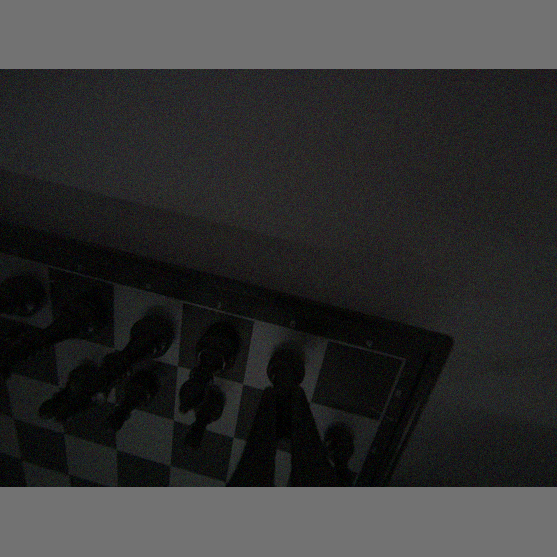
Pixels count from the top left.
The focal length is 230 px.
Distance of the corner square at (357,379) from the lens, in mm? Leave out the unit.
115

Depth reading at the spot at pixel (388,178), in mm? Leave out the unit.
104

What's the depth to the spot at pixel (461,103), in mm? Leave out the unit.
92

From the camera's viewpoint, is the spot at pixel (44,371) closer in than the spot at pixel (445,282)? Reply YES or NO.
NO

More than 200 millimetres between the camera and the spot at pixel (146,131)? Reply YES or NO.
NO

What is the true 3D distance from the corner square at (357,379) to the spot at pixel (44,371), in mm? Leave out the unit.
176

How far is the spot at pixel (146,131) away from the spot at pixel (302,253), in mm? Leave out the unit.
95

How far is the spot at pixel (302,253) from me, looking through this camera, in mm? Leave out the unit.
119

